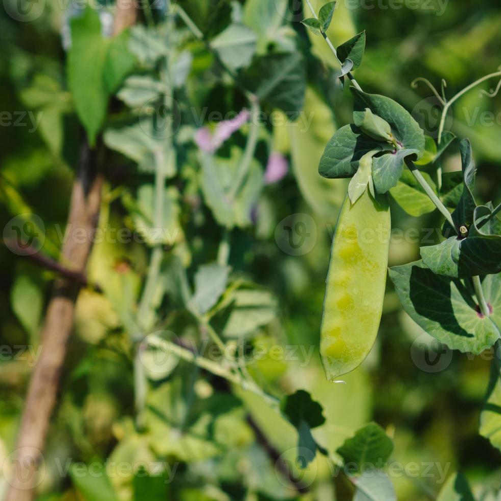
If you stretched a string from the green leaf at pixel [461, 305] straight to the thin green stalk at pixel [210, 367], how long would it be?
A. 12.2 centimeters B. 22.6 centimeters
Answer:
A
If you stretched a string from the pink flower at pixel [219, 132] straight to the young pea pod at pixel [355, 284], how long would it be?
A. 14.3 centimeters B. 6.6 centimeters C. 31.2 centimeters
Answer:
A
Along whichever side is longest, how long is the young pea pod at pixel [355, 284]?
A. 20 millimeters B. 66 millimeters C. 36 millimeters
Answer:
B
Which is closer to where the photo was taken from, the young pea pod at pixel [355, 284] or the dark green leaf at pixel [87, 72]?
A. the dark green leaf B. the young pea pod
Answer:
B
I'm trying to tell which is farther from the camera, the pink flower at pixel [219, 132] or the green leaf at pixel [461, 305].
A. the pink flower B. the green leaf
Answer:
A
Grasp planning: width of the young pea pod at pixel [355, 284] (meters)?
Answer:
0.020 meters
